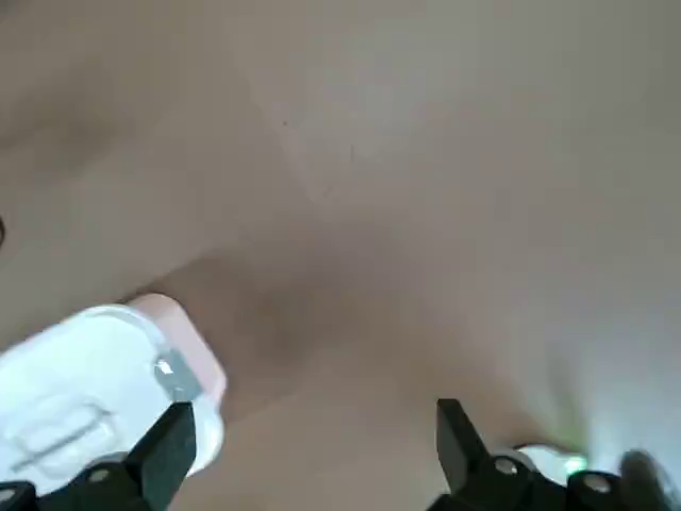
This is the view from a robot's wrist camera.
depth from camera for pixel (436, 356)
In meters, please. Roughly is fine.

0.64 meters

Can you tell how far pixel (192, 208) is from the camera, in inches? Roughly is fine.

23 inches

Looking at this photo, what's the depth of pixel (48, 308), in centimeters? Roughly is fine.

62 centimeters

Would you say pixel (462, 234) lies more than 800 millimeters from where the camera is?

No

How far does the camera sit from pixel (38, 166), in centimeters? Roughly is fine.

57 centimeters

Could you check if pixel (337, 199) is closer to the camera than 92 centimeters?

Yes

